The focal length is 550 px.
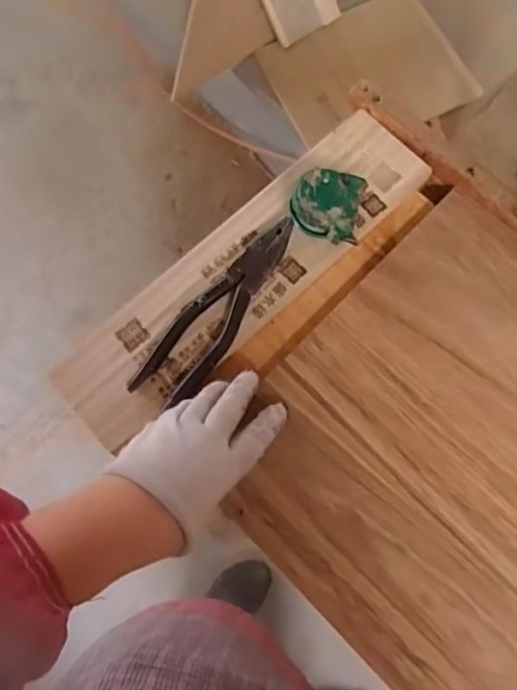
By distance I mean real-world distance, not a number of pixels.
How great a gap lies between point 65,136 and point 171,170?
250mm

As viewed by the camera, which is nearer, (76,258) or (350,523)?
(350,523)

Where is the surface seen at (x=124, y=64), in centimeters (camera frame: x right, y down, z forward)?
(-30.1, -62.9, 120.5)

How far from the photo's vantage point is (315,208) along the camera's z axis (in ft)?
1.457

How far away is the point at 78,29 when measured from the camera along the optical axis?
3.917ft

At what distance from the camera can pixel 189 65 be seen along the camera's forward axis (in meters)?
1.092

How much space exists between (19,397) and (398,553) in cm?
106.5

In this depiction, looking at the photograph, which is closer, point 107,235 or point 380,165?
point 380,165

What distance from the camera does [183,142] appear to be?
1308 millimetres

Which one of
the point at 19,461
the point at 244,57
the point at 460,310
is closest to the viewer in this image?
the point at 460,310

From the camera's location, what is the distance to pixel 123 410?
44.7 centimetres

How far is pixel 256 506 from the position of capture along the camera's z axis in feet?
1.425

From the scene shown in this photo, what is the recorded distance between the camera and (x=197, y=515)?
1.236 feet

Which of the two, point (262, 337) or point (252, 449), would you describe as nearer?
point (252, 449)

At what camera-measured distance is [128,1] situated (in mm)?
1169

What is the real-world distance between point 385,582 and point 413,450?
0.098 meters

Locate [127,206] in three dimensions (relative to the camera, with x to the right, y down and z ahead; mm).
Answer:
(-308, -325, 1275)

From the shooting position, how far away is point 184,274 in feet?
1.543

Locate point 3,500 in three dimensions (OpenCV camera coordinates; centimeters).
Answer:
(-16.7, 10.1, 36.5)

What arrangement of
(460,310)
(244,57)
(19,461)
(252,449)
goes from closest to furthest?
(252,449) → (460,310) → (244,57) → (19,461)

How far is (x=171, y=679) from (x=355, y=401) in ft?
0.870

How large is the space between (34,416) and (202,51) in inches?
34.58

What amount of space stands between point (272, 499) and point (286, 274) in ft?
0.602
